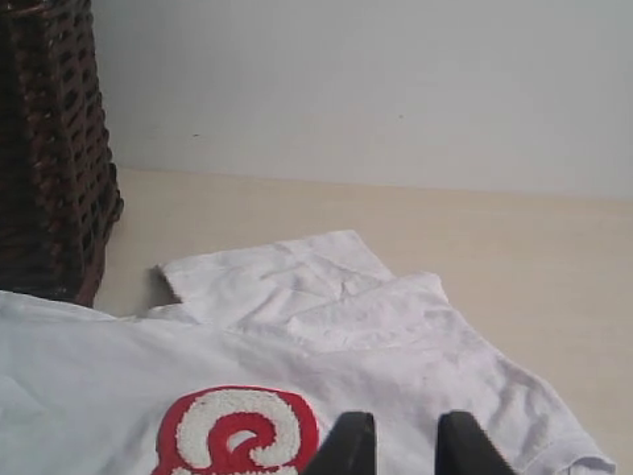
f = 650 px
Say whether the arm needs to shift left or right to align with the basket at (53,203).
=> left
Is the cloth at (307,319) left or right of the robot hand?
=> left
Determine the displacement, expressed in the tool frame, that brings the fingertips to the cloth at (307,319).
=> left: 62 mm, then down: 110 mm, then forward: 304 mm
